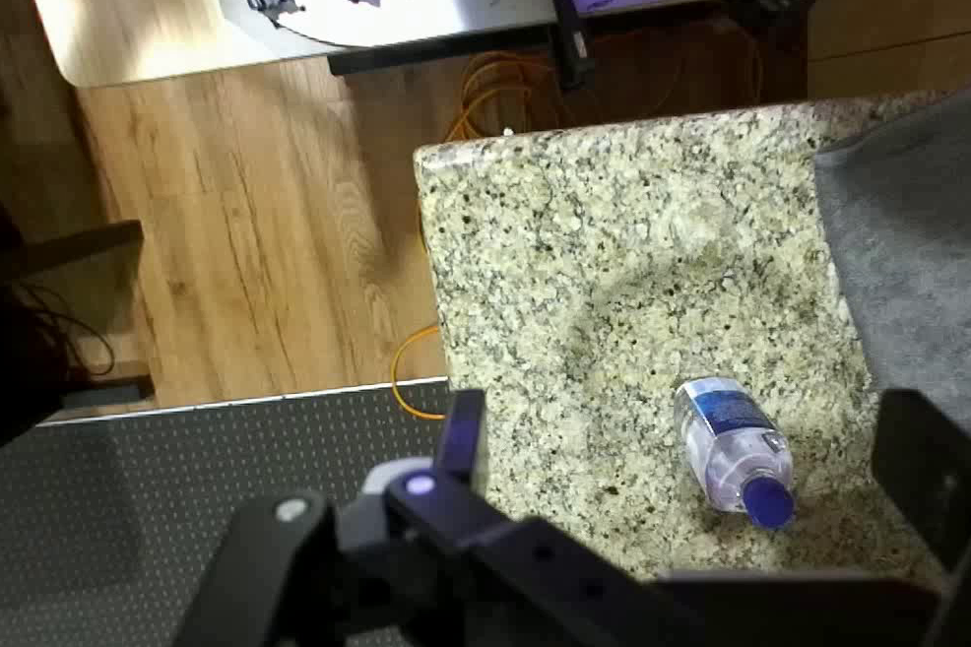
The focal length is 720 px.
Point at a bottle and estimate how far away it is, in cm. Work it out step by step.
Location: (738, 456)
Edges: (696, 477), (776, 428)
Size in pixels = sqrt((776 - 696)^2 + (477 - 428)^2) = 94 px
True size ≈ 6.9 cm
Depth = focal length * true size / size in pixels = 720 * 6.9 / 94 = 52.9 cm
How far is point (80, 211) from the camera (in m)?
1.450
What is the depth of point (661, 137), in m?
0.580
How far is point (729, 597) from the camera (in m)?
0.094
